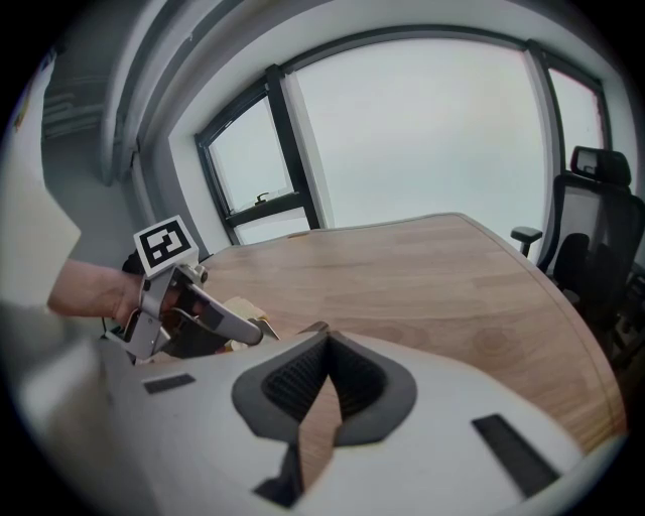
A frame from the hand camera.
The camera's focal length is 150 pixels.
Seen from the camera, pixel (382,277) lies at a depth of 10.7 inches.
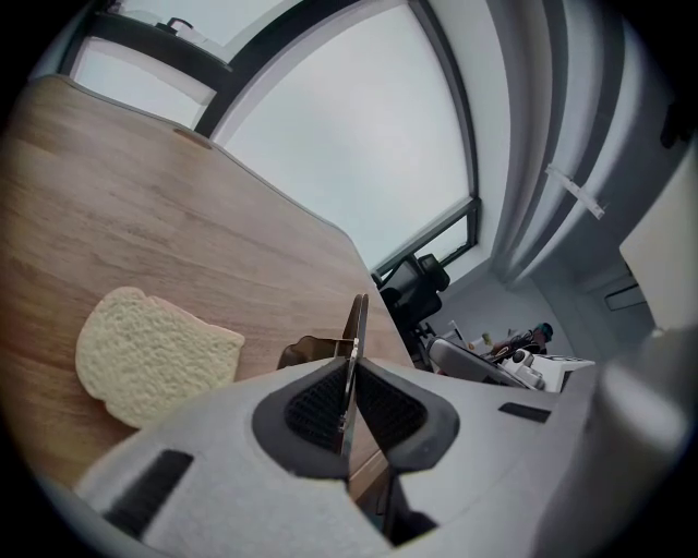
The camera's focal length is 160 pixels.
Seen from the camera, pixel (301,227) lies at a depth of 17.0 inches.
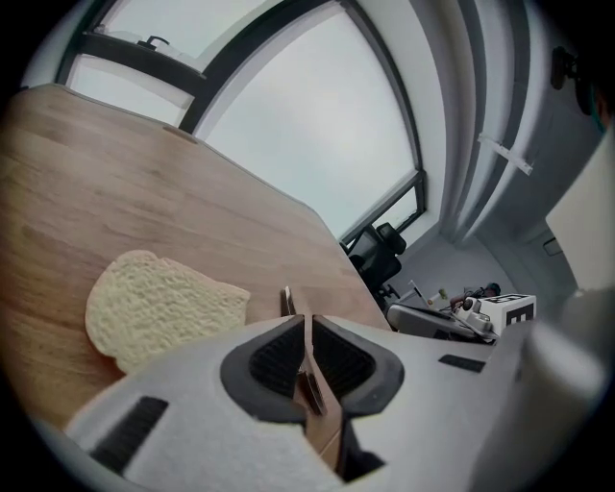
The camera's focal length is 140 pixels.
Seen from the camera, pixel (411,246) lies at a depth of 79.9 inches.
